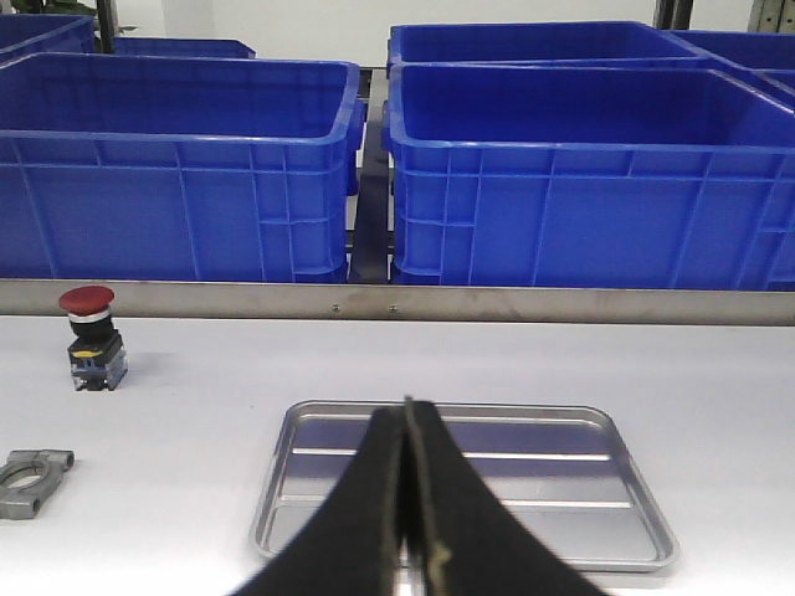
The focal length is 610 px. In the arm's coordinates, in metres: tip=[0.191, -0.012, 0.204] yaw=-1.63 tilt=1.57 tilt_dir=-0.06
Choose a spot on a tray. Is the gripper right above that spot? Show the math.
Tray: at (620, 479)
Going straight down, the gripper lands: below the picture
Error right in the picture ≈ 0.144 m
Error up in the picture ≈ 0.229 m
Picture right, in the arm's axes = (cos(yaw), sin(yaw)) = (cos(-1.63), sin(-1.63)) = (-0.059, -0.998)
Picture up, in the arm's axes = (-sin(yaw), cos(yaw)) = (0.998, -0.059)
Move = error right × picture right + error up × picture up = 0.144 × (-0.059, -0.998) + 0.229 × (0.998, -0.059) = (0.220, -0.157) m
New position = tip + move = (0.191, -0.012) + (0.220, -0.157) = (0.411, -0.169) m
Length of the move = √(0.220² + (-0.157)²) = 0.270 m
Lined up (within 0.02 m)? 0.270 ≥ 0.02, so no
